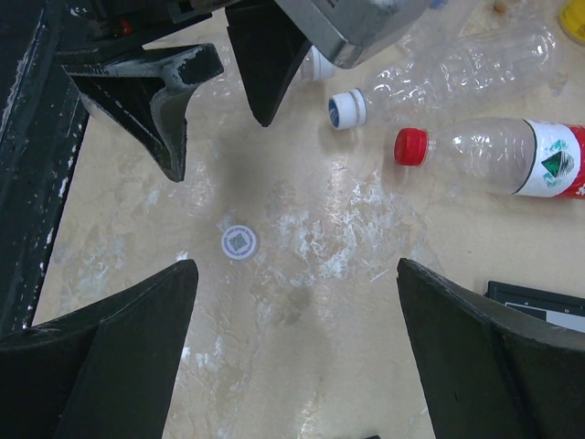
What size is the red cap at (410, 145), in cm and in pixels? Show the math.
Physical size ~ 3.0 cm
Edge pixels: (409, 164), (412, 128)
Apparent size = sqrt((412 - 409)**2 + (164 - 128)**2) = 36 px
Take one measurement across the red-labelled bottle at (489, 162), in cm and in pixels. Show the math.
Physical size ~ 6.3 cm
Edge pixels: (488, 191), (493, 118)
Apparent size = sqrt((493 - 488)**2 + (191 - 118)**2) = 73 px
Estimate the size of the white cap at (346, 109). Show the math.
Physical size ~ 3.0 cm
Edge pixels: (329, 113), (364, 105)
Apparent size = sqrt((364 - 329)**2 + (113 - 105)**2) = 36 px
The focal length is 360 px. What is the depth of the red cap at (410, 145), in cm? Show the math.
Depth = focal length * physical size / apparent size = 360 * 3.0 / 36 = 30.0 cm
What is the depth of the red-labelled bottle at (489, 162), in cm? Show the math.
Depth = focal length * physical size / apparent size = 360 * 6.3 / 73 = 31.1 cm
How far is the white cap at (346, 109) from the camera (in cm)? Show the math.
Depth = focal length * physical size / apparent size = 360 * 3.0 / 36 = 30.0 cm
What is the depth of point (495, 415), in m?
0.079
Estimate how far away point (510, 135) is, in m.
0.294
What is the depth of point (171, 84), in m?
0.116
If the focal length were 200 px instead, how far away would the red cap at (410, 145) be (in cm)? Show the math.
Depth = focal length * physical size / apparent size = 200 * 3.0 / 36 = 16.7 cm
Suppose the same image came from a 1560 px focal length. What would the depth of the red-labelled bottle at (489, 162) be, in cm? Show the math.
Depth = focal length * physical size / apparent size = 1560 * 6.3 / 73 = 134.6 cm
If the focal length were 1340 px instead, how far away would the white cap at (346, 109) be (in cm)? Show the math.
Depth = focal length * physical size / apparent size = 1340 * 3.0 / 36 = 111.7 cm
